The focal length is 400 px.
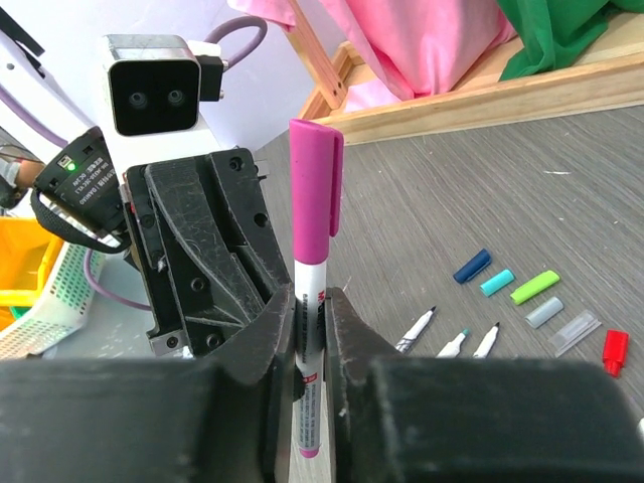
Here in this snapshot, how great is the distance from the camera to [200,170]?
0.198m

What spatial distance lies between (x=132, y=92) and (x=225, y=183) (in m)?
0.059

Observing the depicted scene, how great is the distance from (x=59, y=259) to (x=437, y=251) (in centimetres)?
66.7

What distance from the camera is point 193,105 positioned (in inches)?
8.04

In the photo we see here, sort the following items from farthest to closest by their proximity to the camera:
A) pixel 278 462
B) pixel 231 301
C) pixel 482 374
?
pixel 231 301, pixel 278 462, pixel 482 374

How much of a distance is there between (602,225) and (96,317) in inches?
31.31

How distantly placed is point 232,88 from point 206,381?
2.659 feet

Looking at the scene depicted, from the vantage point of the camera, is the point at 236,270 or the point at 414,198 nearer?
the point at 236,270

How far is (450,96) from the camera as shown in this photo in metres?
0.490

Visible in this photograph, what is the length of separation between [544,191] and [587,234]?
6.7 cm

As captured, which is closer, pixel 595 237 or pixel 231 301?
pixel 231 301

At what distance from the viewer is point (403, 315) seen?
409 millimetres

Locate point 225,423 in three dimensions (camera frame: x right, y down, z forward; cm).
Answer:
(-1.0, 2.0, 4.5)

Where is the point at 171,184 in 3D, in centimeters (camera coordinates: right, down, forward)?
(-6.7, -2.8, 18.2)

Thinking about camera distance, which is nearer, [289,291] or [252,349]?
[252,349]

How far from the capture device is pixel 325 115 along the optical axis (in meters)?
0.699

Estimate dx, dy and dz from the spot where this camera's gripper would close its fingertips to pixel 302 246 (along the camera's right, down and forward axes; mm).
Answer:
(-2, -18, -34)

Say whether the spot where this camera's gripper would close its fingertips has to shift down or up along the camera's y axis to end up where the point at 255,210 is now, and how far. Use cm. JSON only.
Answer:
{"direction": "up", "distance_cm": 3.5}

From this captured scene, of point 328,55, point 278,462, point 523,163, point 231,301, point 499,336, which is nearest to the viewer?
point 278,462

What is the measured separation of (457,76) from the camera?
0.552 metres

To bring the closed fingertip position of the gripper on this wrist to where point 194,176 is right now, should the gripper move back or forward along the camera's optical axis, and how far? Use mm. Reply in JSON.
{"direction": "forward", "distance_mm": 38}

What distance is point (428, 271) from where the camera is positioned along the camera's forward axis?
42.3 centimetres

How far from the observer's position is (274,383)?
0.213 feet

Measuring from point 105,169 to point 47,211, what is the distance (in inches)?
1.96

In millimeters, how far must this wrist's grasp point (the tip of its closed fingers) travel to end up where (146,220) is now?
94

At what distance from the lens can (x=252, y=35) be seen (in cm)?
70.7

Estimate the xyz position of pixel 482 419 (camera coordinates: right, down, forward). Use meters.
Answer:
(0.013, 0.014, 0.031)
